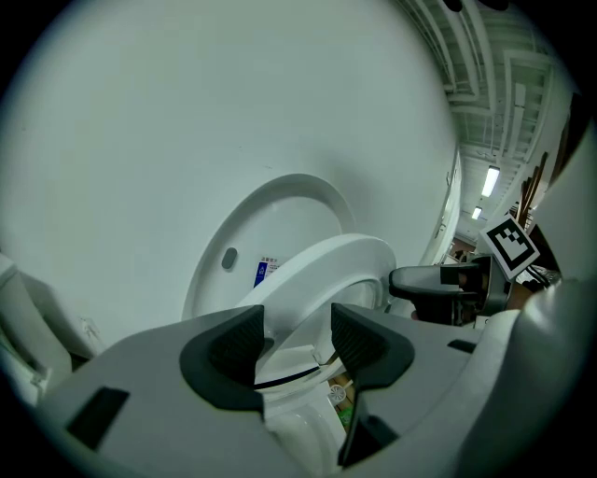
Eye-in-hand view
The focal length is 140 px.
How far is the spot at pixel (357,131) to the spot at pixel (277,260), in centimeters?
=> Approx. 43.0cm
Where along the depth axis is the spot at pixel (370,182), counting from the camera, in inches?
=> Approx. 17.3in
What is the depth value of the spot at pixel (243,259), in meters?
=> Approx. 0.257m
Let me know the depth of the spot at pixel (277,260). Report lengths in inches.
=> Approx. 11.5in
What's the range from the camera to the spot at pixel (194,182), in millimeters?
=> Approx. 206mm
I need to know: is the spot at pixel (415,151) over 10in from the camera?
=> Yep
